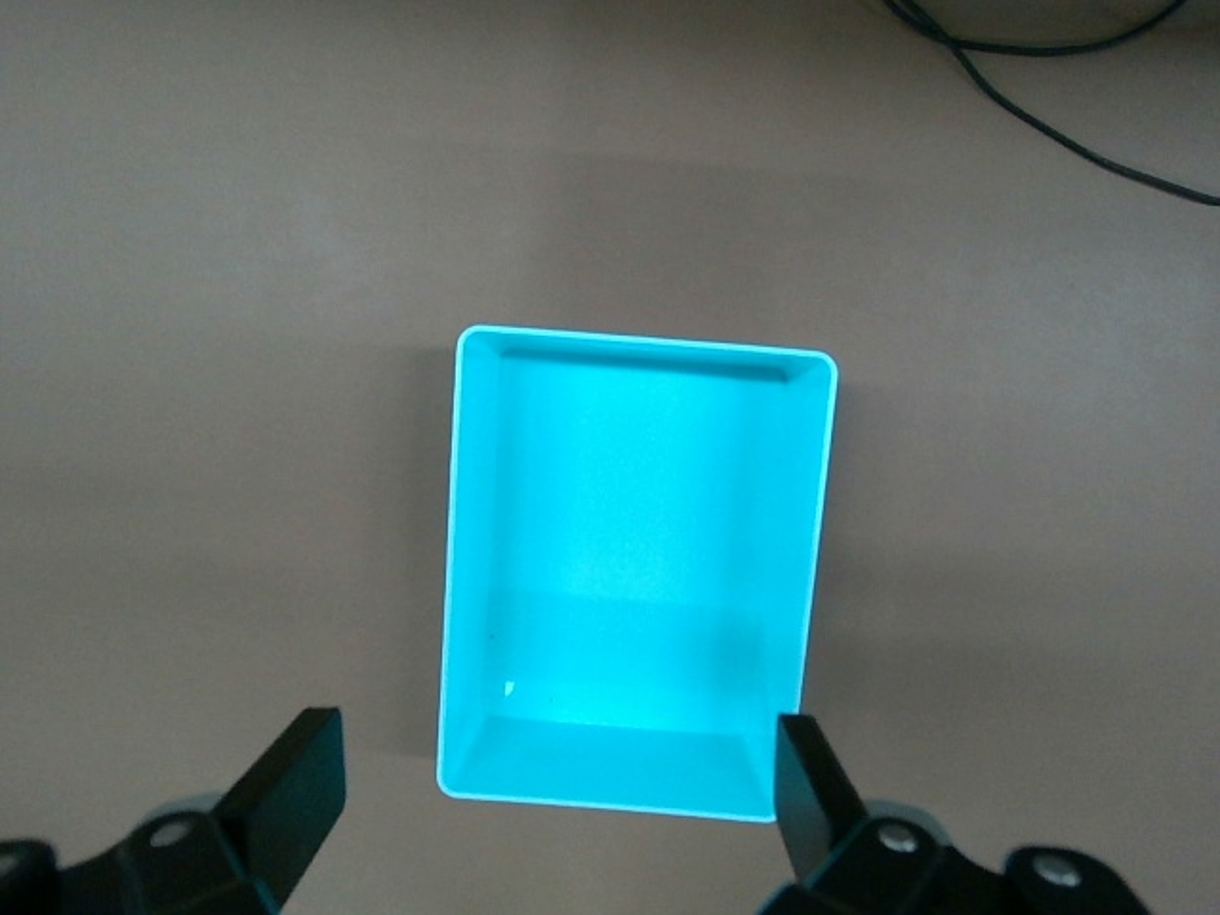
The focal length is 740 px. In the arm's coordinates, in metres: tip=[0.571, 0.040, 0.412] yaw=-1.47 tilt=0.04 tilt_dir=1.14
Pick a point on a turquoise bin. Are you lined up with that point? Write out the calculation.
Turquoise bin: pixel (637, 477)
Spot straight below the gripper: (614, 485)
Offset right in the picture ≈ 0.019 m
Offset up in the picture ≈ 0.006 m
Picture right, in the arm's axes = (cos(yaw), sin(yaw)) = (cos(-1.47), sin(-1.47)) = (0.101, -0.995)
Picture up, in the arm's axes = (-sin(yaw), cos(yaw)) = (0.995, 0.101)
Move = offset right · picture right + offset up · picture up = 0.019 · (0.101, -0.995) + 0.006 · (0.995, 0.101) = (0.008, -0.018) m
New position = tip + move = (0.571, 0.040) + (0.008, -0.018) = (0.579, 0.022) m
Length of the move = √(0.008² + (-0.018)²) = 0.01970 m
Lined up (within 0.02 m)? 0.01970 < 0.02, so yes
